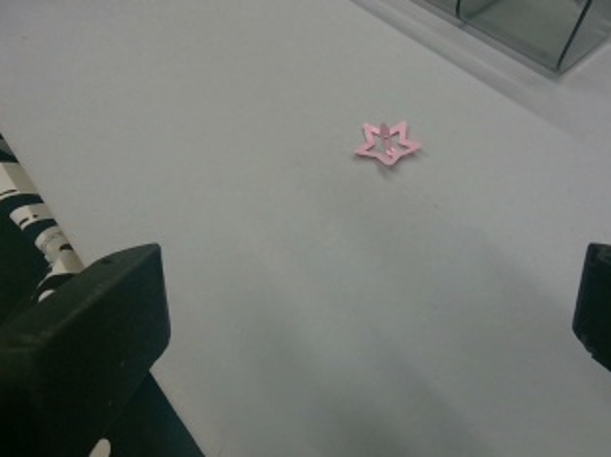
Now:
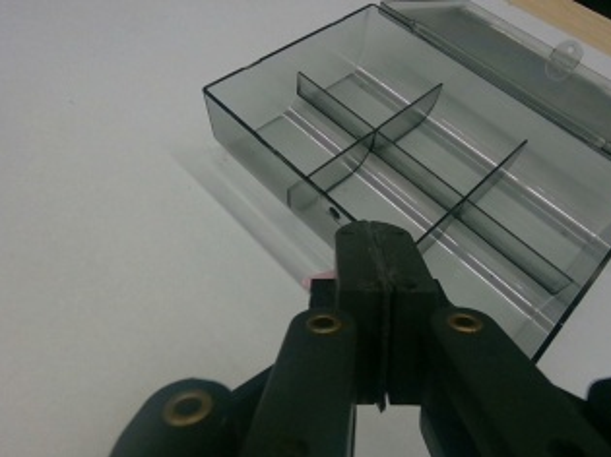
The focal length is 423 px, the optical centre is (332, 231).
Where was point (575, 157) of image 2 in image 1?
out of view
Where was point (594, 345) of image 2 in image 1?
out of view
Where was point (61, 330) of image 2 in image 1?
[208, 56]
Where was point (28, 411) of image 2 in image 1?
[190, 97]
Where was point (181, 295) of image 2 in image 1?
[295, 35]
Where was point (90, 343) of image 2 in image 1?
[229, 63]
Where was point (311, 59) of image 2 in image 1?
out of view
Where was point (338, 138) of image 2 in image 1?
out of view
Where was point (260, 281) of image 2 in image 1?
[358, 26]
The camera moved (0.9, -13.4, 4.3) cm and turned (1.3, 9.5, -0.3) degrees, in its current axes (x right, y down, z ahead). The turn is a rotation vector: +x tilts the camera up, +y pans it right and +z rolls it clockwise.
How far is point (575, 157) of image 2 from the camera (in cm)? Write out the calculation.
Same point in image 1: out of view, so can't triangulate
Estimated depth ~ 21.8 cm
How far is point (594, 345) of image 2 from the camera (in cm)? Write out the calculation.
Same point in image 1: out of view, so can't triangulate
Estimated depth ~ 19.4 cm
